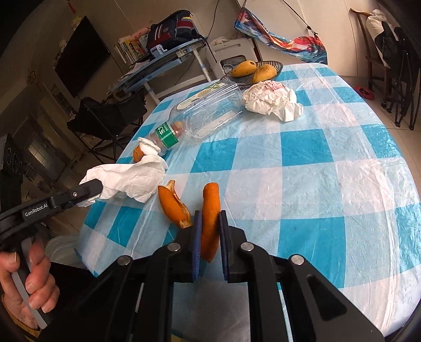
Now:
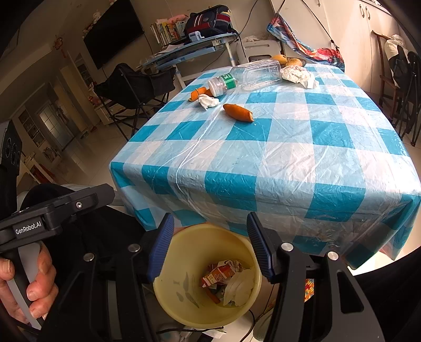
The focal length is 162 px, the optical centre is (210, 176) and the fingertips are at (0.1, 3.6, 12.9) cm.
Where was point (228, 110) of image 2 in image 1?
[161, 199]
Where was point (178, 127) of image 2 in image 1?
[117, 218]
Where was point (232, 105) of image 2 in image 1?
[164, 190]
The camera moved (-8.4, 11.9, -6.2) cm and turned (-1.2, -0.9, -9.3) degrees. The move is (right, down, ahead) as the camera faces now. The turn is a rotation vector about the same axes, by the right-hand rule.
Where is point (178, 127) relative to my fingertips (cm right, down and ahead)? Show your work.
Same point in image 1: (117, 218)
Lens distortion: significant, but it mostly cancels in the depth
Without the rotation = (117, 218) rotated by (1.2, 0.9, 9.3) degrees = (116, 199)
Disparity in y = 199 - 127 = 72 px
Pixels from centre = 199 - 176 = 23 px
Depth = (focal length * move down - pixels from centre * move ahead) / disparity = (162 * 11.9 - 23 * (-6.2)) / 72 = (1927.8 - (-142.6)) / 72 = 2070.4 / 72 = 28.8 cm
Right of the camera ~ -6.0 cm
Down from the camera ~ -9.1 cm
From the fingertips = (right, down, depth) - fingertips = (-6.0, -9.1, 28.8) - (0.1, 3.6, 12.9) = (-6.1, -12.7, 15.9) cm
Between the fingers? no
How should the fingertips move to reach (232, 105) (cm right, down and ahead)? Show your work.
Same point in image 1: (164, 190)
Lens distortion: too large to triangulate
Estimated depth ~ 23.6 cm
Right of the camera ~ 3.4 cm
Down from the camera ~ -11.2 cm
From the fingertips = (right, down, depth) - fingertips = (3.4, -11.2, 23.6) - (0.1, 3.6, 12.9) = (3.3, -14.8, 10.7) cm
Between the fingers? no
